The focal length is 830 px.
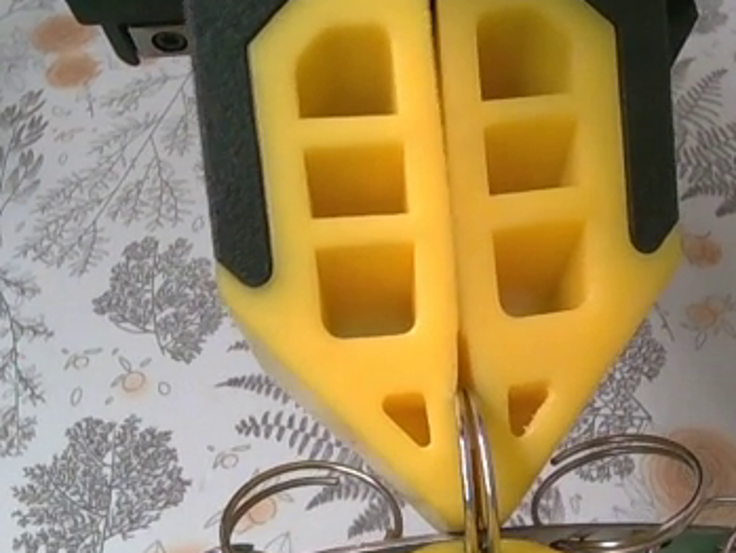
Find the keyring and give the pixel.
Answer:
(473, 494)

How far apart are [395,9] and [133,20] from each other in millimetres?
53

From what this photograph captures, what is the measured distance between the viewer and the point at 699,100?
1.442 feet

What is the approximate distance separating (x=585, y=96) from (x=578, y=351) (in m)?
0.03

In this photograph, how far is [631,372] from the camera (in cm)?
33.4

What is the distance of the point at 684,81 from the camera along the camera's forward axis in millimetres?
451

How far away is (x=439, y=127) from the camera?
9.0 centimetres

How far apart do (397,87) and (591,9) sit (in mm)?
25

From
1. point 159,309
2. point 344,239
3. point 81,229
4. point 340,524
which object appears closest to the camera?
point 344,239

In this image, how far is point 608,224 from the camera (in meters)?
0.09

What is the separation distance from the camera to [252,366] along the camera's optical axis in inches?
13.80

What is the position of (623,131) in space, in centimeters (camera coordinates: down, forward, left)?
(-1.7, 9.2, -2.9)

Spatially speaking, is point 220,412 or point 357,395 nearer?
point 357,395

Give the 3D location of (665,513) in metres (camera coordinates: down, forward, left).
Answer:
(0.088, 0.294, -0.110)

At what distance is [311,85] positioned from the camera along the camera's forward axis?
93 mm

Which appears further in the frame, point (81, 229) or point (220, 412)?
point (81, 229)

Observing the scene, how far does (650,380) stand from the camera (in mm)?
330
